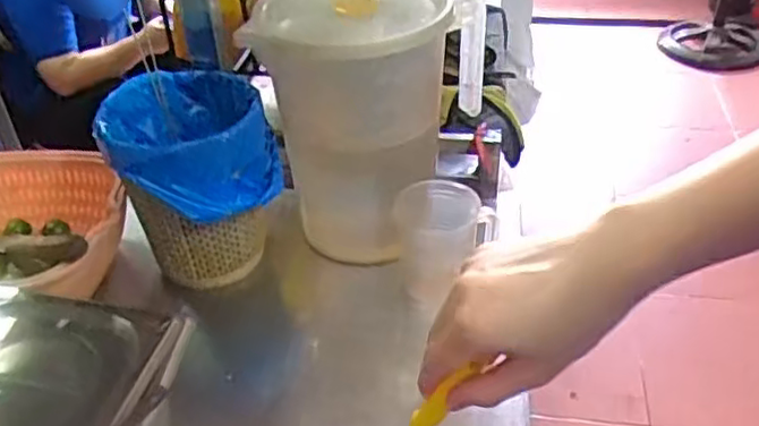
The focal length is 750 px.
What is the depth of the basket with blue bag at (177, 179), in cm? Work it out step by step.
Edge pixels: (193, 70), (193, 288)
Real size ≈ 20.9 cm
Size in the image = 288 − 70 = 218 px
Distance from the camera = focal length × real size ÷ size in the image = 750 × 20.9 ÷ 218 = 71.9 cm
